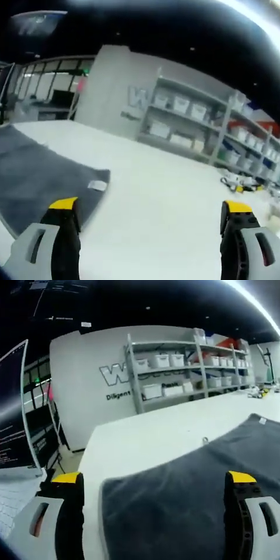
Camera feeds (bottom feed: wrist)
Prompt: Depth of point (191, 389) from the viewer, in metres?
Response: ~2.63 meters.

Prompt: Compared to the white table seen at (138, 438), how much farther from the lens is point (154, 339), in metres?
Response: ~1.99 meters.

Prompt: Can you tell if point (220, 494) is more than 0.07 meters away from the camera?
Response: Yep.

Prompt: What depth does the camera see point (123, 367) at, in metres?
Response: ~2.52 meters.

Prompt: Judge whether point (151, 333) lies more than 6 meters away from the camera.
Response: Nope.

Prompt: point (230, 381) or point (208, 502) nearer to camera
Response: Point (208, 502).

